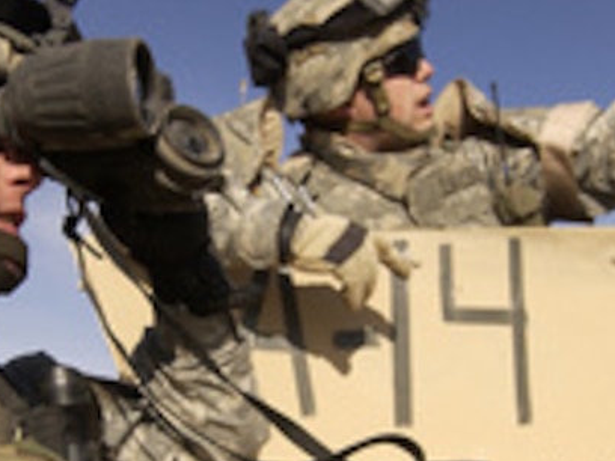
- Is the binoculars at pixel 107,125 more remote from the camera than the soldier pointing at pixel 480,142? (yes/no)
- no
- Is point 377,27 more remote from the camera than point 552,401? (yes/no)
- yes
- Depth estimate for point 468,285, please. I need it in cm.
- 106.1 cm
- Does point 614,327 lie beyond 260 cm of the camera? (yes/no)
- no
- what's the real distance the soldier pointing at pixel 480,142 to the binoculars at pixel 107,125
I need it in cm.
- 96.8 cm
- Length of the straight line joining point 552,401 and point 377,27 in cm?
- 85.7 cm
